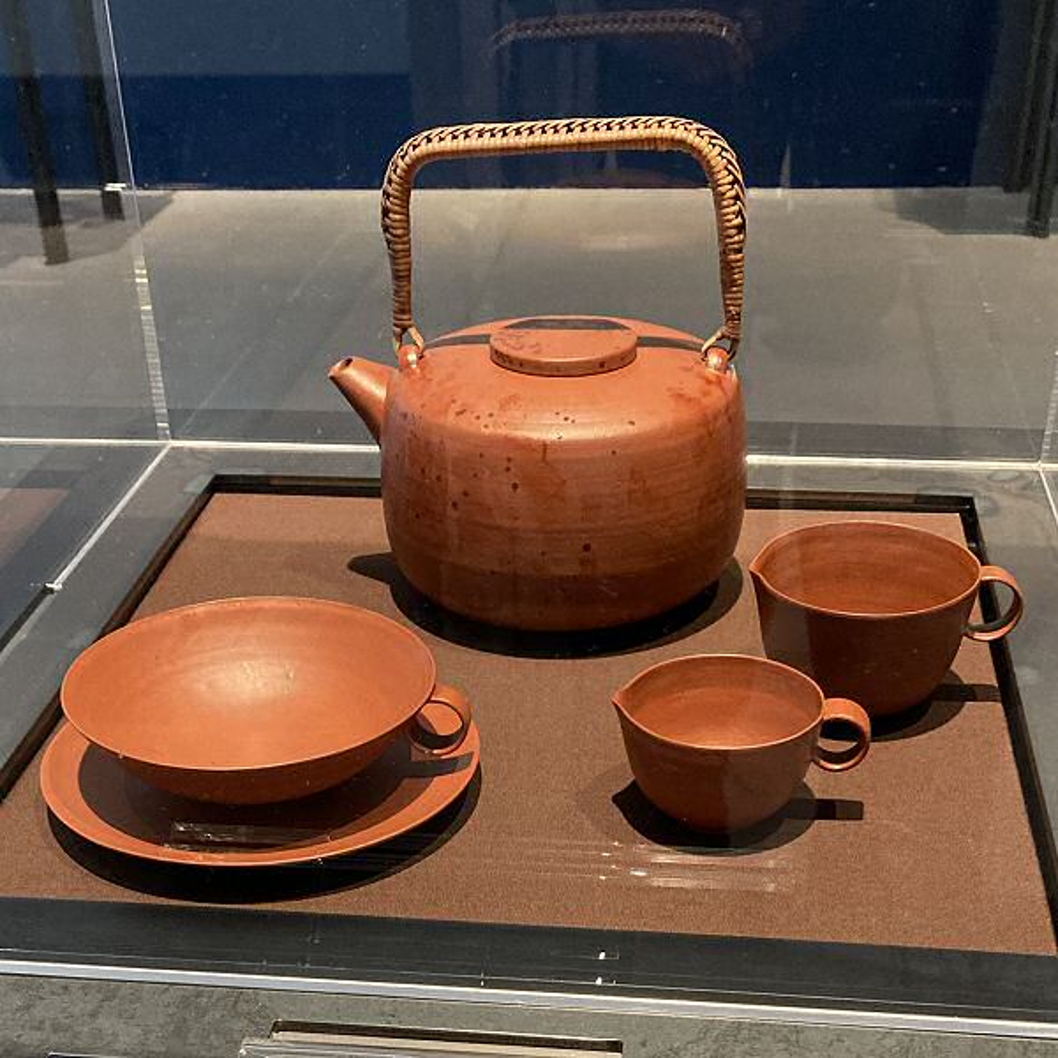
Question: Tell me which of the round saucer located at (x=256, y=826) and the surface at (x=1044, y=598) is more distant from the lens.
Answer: the surface at (x=1044, y=598)

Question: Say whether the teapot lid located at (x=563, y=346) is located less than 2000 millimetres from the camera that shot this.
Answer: yes

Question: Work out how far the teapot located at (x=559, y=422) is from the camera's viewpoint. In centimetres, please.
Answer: about 91.0 centimetres

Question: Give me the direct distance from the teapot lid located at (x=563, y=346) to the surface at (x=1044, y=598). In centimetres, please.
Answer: about 24.2 centimetres

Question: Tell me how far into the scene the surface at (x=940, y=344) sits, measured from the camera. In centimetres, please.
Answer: about 115.2 centimetres

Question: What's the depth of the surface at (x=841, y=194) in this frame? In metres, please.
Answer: about 1.072 metres

